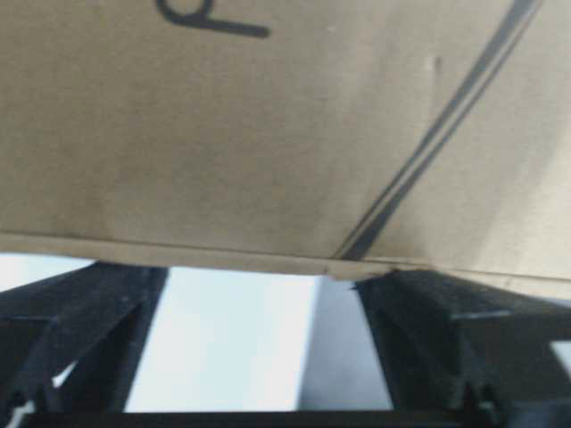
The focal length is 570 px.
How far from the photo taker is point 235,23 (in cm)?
10.9

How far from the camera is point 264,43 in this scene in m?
0.113

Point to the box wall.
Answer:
[268, 125]

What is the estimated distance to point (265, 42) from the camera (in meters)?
0.112
